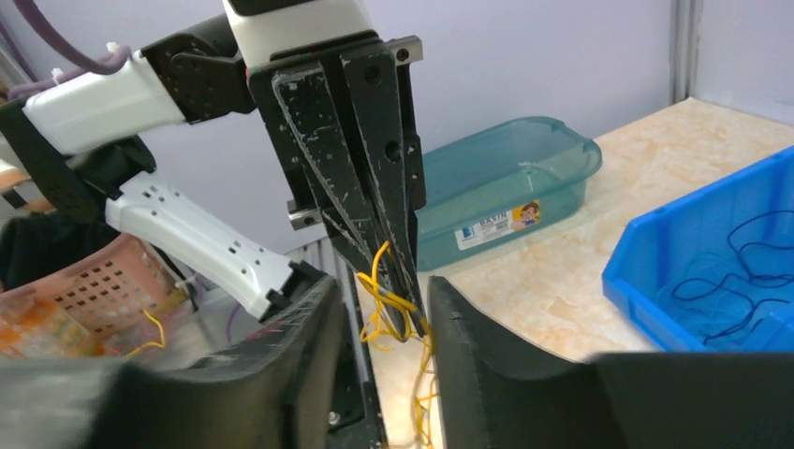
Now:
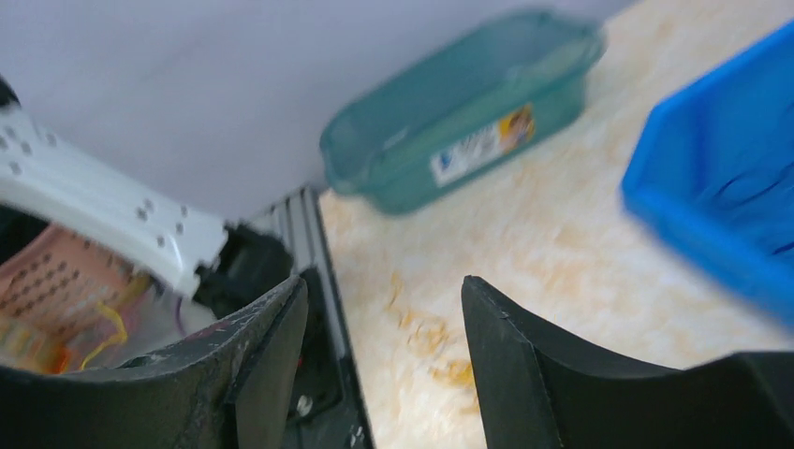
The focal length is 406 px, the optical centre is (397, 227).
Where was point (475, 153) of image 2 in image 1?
[490, 230]
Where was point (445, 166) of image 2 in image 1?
[466, 235]
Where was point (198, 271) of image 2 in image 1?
[268, 296]
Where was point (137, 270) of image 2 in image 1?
[179, 285]
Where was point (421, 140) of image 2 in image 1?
[444, 209]
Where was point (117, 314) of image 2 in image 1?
[156, 321]
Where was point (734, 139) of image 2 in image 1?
[688, 251]
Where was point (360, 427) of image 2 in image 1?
[378, 442]
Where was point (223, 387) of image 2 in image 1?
on the gripper
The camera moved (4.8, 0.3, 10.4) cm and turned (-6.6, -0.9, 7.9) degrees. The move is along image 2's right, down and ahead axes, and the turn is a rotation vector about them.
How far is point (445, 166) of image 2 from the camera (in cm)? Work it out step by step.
In image 1: (466, 235)
Lens distortion: small
Without the rotation = (466, 235) rotated by (6.6, 0.9, -7.9) degrees = (470, 178)
Shift in x = 470 − 445 = 25 px
Pixels from centre = 470 − 397 = 73 px
Depth = (focal length × move right − pixels from centre × move ahead) / shift = (406 × 4.8 − 73 × 10.4) / 25 = (1948.8 − 759.2) / 25 = 1189.6 / 25 = 47.6 cm
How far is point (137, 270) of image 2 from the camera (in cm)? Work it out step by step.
In image 1: (179, 285)
Lens distortion: small
Without the rotation = (179, 285) rotated by (6.6, 0.9, -7.9) degrees = (197, 266)
Shift in x = 197 − 137 = 60 px
Pixels from centre = 197 − 397 = -200 px
Depth = (focal length × move right − pixels from centre × move ahead) / shift = (406 × 4.8 − (-200) × 10.4) / 60 = (1948.8 − (-2080)) / 60 = 4028.8 / 60 = 67.1 cm
